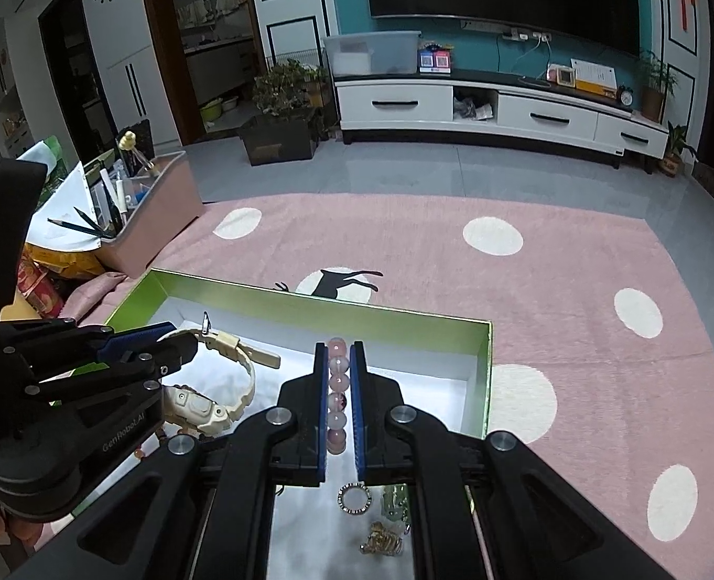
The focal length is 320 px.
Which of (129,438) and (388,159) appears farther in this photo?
(388,159)

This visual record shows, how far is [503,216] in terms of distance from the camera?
362 millimetres

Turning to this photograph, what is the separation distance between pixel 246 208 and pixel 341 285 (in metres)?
0.21

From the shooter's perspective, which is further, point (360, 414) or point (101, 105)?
point (101, 105)

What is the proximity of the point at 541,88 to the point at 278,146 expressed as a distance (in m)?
1.43

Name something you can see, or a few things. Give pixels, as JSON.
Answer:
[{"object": "sparkly ring", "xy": [354, 498]}, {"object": "pink bead bracelet", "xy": [338, 391]}]

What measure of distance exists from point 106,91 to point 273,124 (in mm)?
2003

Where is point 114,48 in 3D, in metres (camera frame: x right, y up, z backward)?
(-1.943, 1.918, -1.469)

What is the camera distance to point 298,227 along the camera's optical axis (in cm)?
38.6

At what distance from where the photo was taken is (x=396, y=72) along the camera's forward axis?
1338 millimetres

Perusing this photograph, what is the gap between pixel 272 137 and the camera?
150.8 cm

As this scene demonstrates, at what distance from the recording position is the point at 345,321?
21.0 cm

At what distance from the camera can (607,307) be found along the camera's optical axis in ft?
0.83

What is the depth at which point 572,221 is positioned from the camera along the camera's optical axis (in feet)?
1.13

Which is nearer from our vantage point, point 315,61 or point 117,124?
point 315,61

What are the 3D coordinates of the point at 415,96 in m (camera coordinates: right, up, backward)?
(0.302, 0.952, -1.375)

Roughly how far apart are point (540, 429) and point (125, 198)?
0.52 meters

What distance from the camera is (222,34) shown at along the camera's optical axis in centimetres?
266.9
